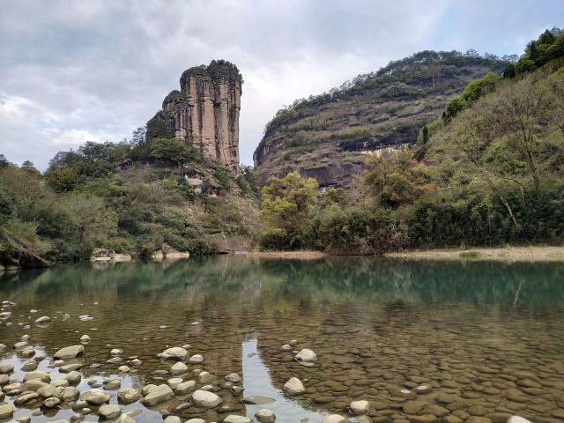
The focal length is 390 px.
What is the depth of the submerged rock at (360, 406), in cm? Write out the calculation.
Endpoints: (349, 406), (369, 406)
Actual span: about 21.4 cm
Apparent span = 369 - 349 = 20 px
Distance = focal length * actual span / apparent span = 390 * 21.4 / 20 = 417.3 cm
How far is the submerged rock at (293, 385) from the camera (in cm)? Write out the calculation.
Endpoints: (282, 387), (305, 387)
Actual span: about 27.3 cm
Apparent span = 305 - 282 = 23 px
Distance = focal length * actual span / apparent span = 390 * 27.3 / 23 = 462.9 cm
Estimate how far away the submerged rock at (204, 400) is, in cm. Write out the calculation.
Endpoints: (191, 397), (221, 401)
Actual span: about 34.4 cm
Apparent span = sqrt((221 - 191)^2 + (401 - 397)^2) = 30 px
Distance = focal length * actual span / apparent span = 390 * 34.4 / 30 = 447.2 cm
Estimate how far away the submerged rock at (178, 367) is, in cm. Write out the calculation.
Endpoints: (170, 367), (188, 367)
Actual span: about 25.0 cm
Apparent span = 188 - 170 = 18 px
Distance = focal length * actual span / apparent span = 390 * 25.0 / 18 = 541.7 cm
